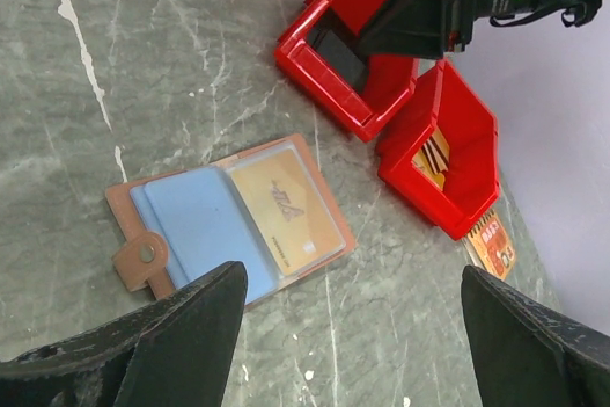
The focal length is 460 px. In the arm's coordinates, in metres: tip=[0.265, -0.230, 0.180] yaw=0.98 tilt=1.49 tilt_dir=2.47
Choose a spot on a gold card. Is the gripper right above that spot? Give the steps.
Gold card: pixel (296, 226)
Where the gripper would land: (151, 372)
Error right in the picture ≈ 0.065 m
Error up in the picture ≈ 0.111 m
Picture right, in the arm's axes = (cos(yaw), sin(yaw)) = (cos(0.98), sin(0.98)) = (0.557, 0.830)
Picture up, in the arm's axes = (-sin(yaw), cos(yaw)) = (-0.830, 0.557)
Move = error right * picture right + error up * picture up = 0.065 * (0.557, 0.830) + 0.111 * (-0.830, 0.557) = (-0.056, 0.116) m
New position = tip + move = (0.265, -0.230) + (-0.056, 0.116) = (0.209, -0.114) m
Length of the move = sqrt((-0.056)^2 + 0.116^2) = 0.129 m
Lined up (within 0.02 m)? 0.129 >= 0.02, so no
